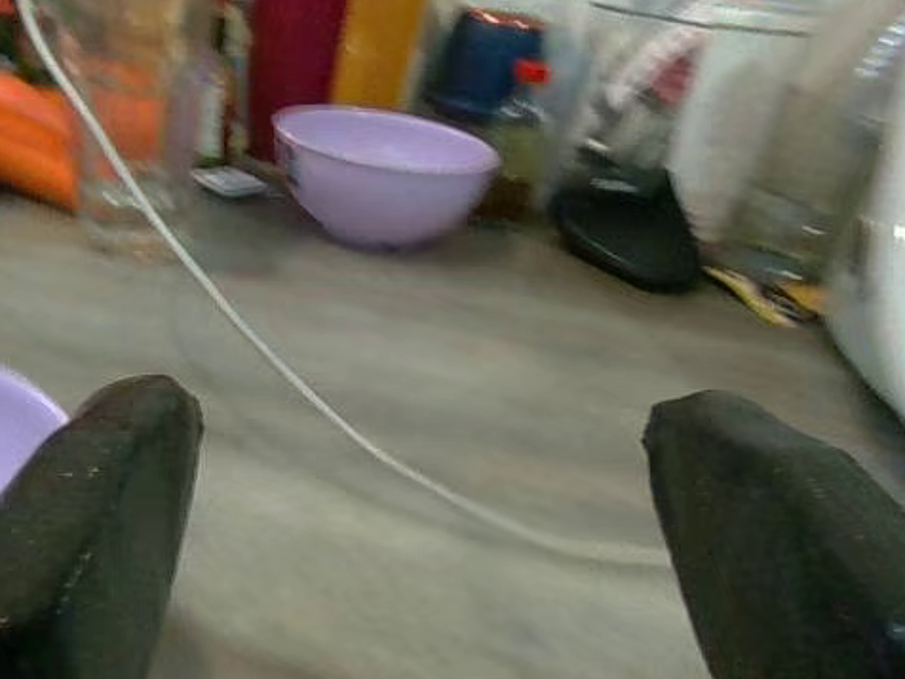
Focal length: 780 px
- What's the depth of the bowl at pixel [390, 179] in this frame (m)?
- The distance from the camera to the bowl at pixel [390, 179] is 0.437 meters.
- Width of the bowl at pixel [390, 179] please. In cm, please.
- The physical width of the bowl at pixel [390, 179] comes out to 12.0 centimeters.
